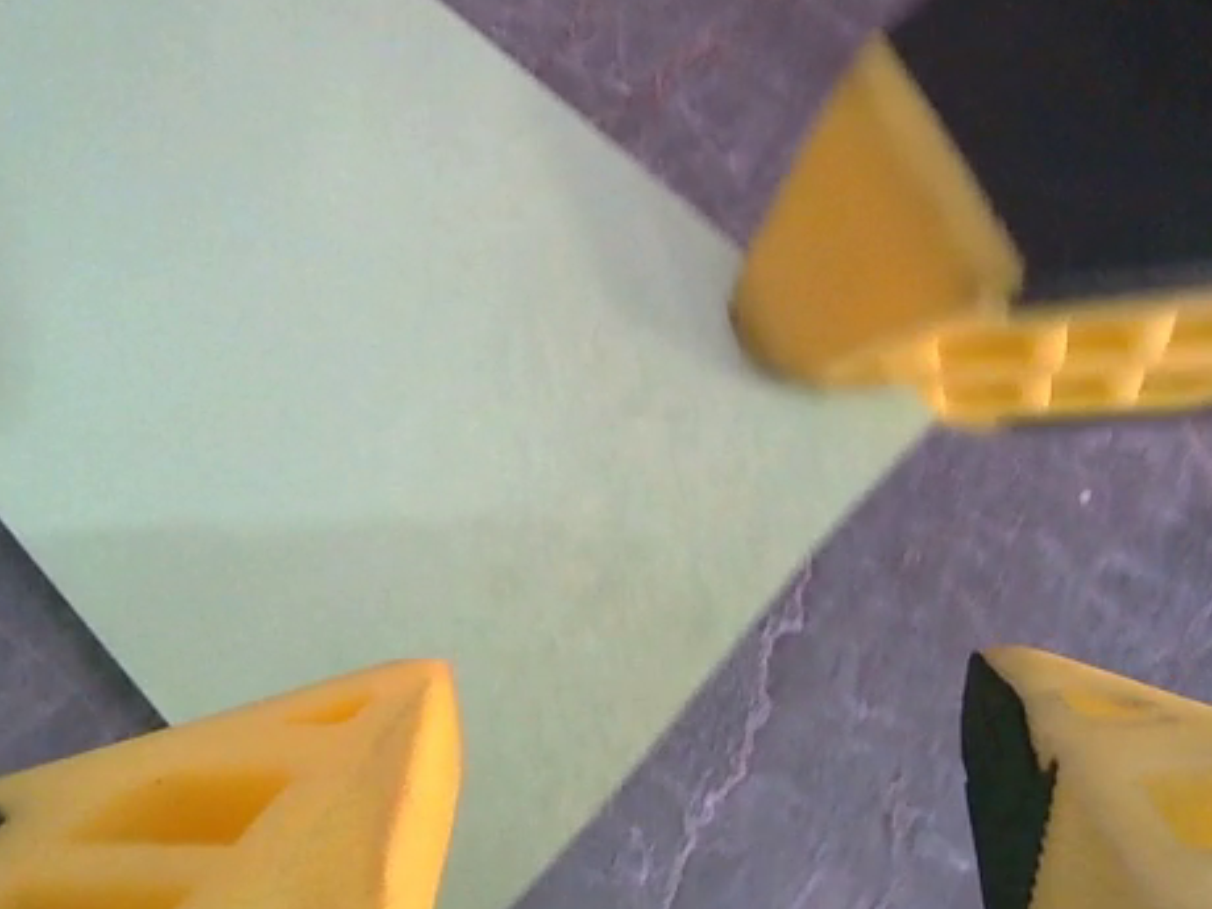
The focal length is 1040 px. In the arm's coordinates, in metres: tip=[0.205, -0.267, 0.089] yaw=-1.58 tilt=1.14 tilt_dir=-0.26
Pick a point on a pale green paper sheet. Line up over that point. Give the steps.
Pale green paper sheet: at (328, 359)
Going straight down, the gripper lands at: (459, 839)
Offset right in the picture ≈ -0.035 m
Offset up in the picture ≈ 0.066 m
Picture right, in the arm's axes = (cos(yaw), sin(yaw)) = (cos(-1.58), sin(-1.58)) = (-0.009, -1.000)
Picture up, in the arm's axes = (-sin(yaw), cos(yaw)) = (1.000, -0.009)
Move = offset right × picture right + offset up × picture up = -0.035 × (-0.009, -1.000) + 0.066 × (1.000, -0.009) = (0.066, 0.034) m
Goal = tip + move = (0.205, -0.267) + (0.066, 0.034) = (0.271, -0.233) m
Distance to move = √(0.066² + 0.034²) = 0.074 m
Lined up before the move (within 0.02 m)? 0.074 ≥ 0.02, so no
